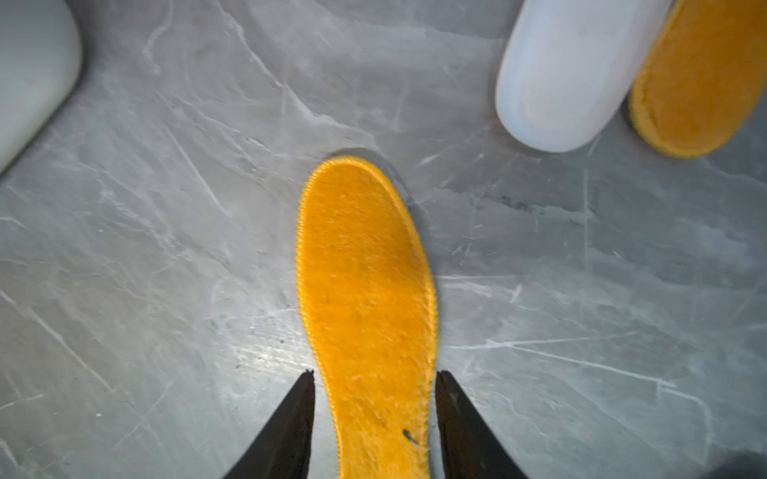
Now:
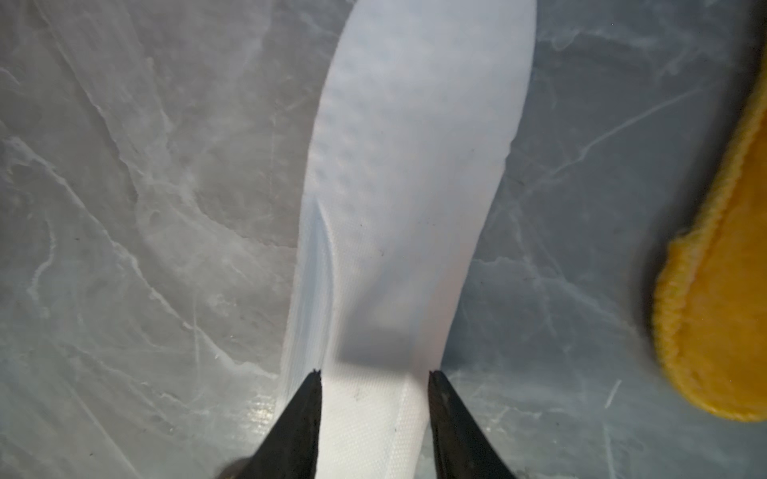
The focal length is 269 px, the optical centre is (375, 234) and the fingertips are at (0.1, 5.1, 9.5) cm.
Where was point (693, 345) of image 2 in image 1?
[653, 90]
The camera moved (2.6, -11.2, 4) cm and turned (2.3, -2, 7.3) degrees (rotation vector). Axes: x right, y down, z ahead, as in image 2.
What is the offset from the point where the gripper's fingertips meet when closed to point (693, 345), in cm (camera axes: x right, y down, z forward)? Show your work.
Match in image 1: (653, 90)
Lens distortion: small
Corrected for the turn = (653, 90) rotated by (-2.3, 2, -7.3) degrees = (646, 64)
Parallax in y = 64 - 345 = -281 px
Pixels from centre = 64 - 234 = -170 px
Depth = (focal length * move down - pixels from centre * move ahead) / parallax = (269 * (-11.2) - (-170) * 4) / (-281) = (-3012.8 - (-680)) / (-281) = -2332.8 / (-281) = 8.3 cm
Right of the camera ~ 9.8 cm
Down from the camera ~ 3.2 cm
Offset = (right, down, depth) - fingertips = (9.8, 3.2, 8.3) - (0.1, 5.1, 9.5) = (9.7, -1.9, -1.2) cm
Between the fingers? no
